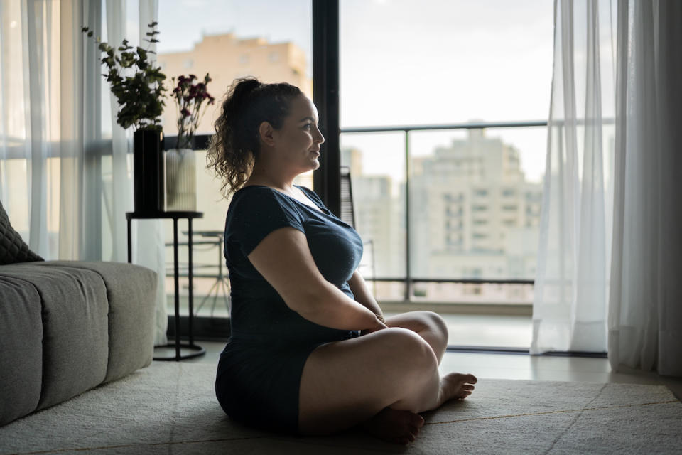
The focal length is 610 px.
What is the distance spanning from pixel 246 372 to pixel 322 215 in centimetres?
45

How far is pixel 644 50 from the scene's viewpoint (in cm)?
230

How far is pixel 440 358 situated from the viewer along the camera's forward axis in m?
1.90

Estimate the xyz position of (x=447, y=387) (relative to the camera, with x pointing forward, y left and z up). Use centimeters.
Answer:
(180, -31, -47)

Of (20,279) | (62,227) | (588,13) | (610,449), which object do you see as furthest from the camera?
(62,227)

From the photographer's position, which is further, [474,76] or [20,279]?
[474,76]

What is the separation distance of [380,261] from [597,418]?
8.62 ft

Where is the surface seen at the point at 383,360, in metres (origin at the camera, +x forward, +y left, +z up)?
(1.43, -0.10, -0.31)

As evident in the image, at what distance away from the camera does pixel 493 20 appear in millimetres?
4371

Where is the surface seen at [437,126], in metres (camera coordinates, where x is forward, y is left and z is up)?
(4.07, -0.64, 0.67)

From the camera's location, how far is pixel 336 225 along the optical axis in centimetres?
164

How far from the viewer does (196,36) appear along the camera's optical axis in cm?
300

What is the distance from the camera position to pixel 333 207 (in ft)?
9.26

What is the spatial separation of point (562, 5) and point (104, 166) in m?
2.15

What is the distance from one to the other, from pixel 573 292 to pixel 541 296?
128 mm

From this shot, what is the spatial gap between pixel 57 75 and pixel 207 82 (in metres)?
0.86

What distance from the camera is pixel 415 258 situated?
4.19 meters

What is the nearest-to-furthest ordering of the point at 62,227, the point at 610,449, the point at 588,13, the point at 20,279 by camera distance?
the point at 610,449 < the point at 20,279 < the point at 588,13 < the point at 62,227

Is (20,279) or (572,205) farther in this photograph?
(572,205)

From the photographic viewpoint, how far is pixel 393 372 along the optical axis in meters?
1.44

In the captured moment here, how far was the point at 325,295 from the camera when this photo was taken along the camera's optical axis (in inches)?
55.0

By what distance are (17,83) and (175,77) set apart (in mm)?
820
